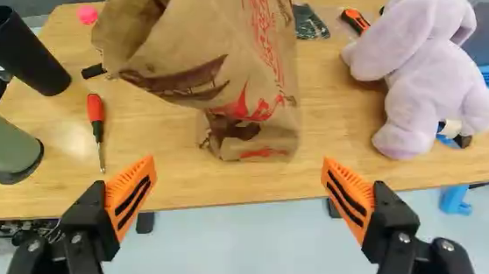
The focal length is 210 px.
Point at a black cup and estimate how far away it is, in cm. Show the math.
Location: (11, 46)
Endpoints: (5, 68), (32, 32)
Size in pixels = sqrt((32 - 5)^2 + (68 - 32)^2) = 45 px
Physical size: about 8.1 cm
Distance = focal length * physical size / size in pixels = 210 * 8.1 / 45 = 37.8 cm
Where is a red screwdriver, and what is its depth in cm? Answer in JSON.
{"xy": [95, 106], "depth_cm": 41.5}
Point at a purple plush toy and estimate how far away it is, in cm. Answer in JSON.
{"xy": [410, 49], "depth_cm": 33.8}
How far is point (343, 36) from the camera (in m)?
0.545
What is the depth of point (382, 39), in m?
0.362
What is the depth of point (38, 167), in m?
0.376
